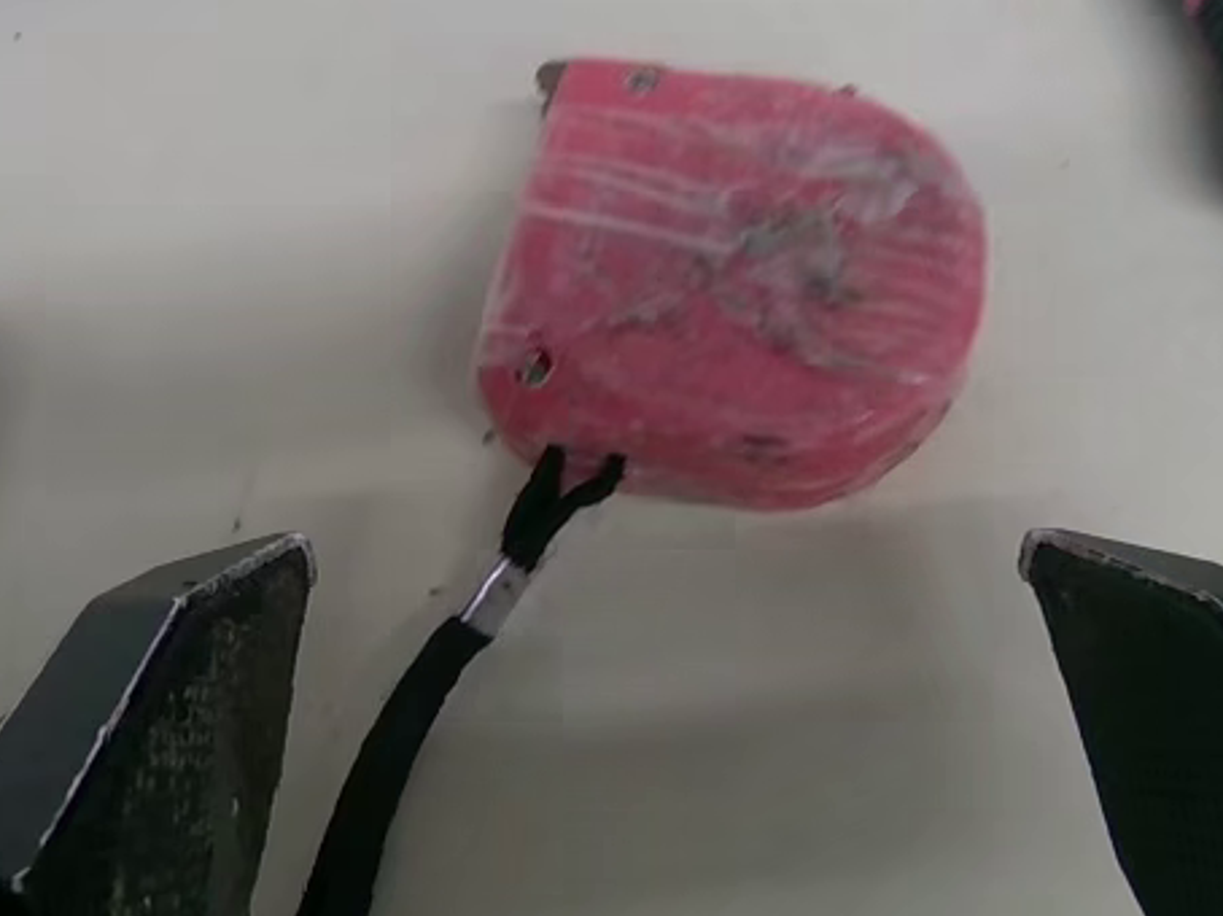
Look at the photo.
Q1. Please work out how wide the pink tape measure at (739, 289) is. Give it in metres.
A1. 0.054 metres.

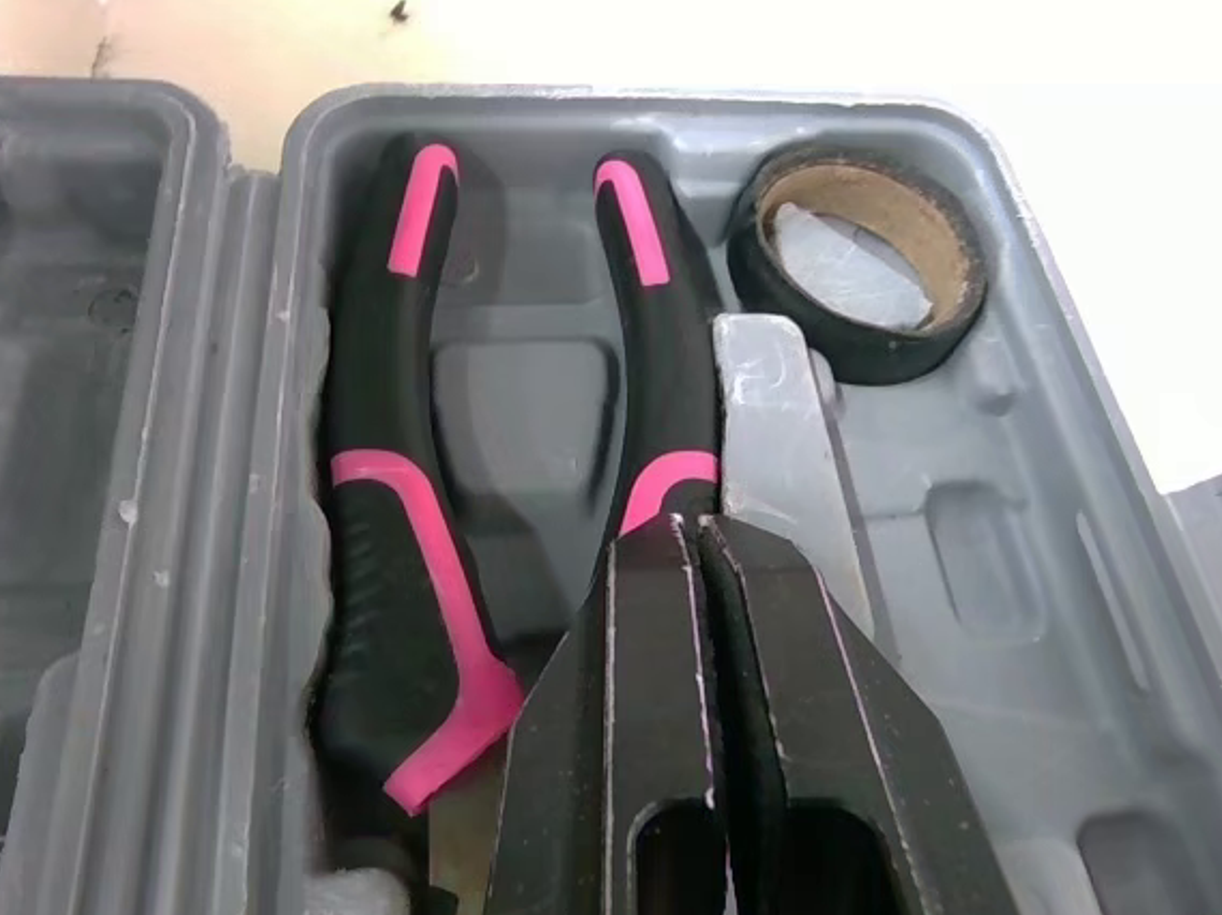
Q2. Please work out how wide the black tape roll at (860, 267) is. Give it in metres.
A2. 0.039 metres.

